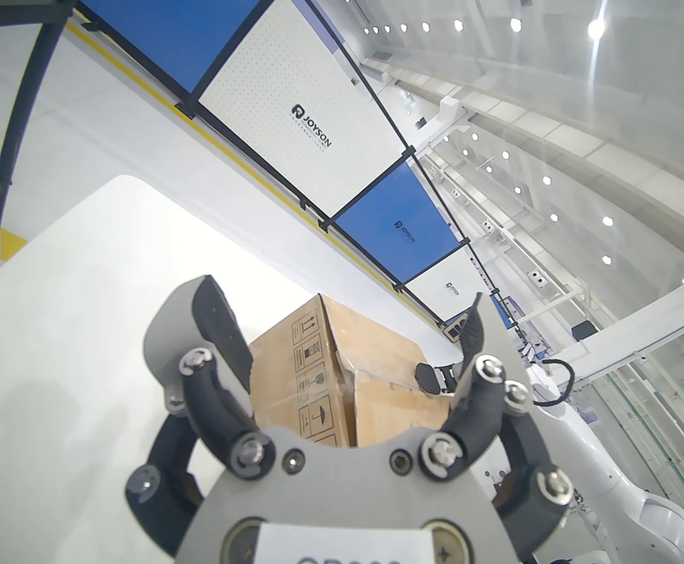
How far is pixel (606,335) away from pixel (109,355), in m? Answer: 6.88 m
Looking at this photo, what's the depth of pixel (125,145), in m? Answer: 1.22 m
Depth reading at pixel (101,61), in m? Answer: 1.39 m
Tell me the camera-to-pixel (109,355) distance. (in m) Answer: 0.26 m
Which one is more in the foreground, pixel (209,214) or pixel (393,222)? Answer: pixel (209,214)
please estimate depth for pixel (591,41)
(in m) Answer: 3.05 m
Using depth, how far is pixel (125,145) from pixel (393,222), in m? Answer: 2.24 m
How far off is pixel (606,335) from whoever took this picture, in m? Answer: 4.59 m
